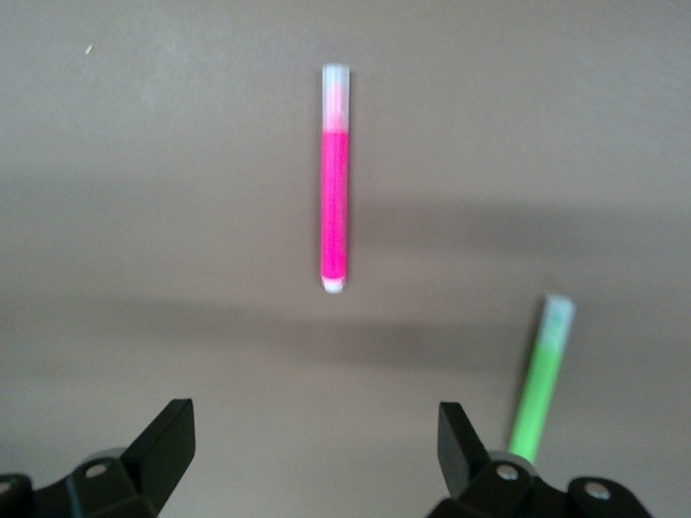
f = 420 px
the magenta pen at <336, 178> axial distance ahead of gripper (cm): 10.2
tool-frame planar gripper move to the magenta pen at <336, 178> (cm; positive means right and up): [+0.5, +9.8]
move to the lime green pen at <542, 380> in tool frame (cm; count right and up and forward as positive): [+14.7, -3.8, +12.0]
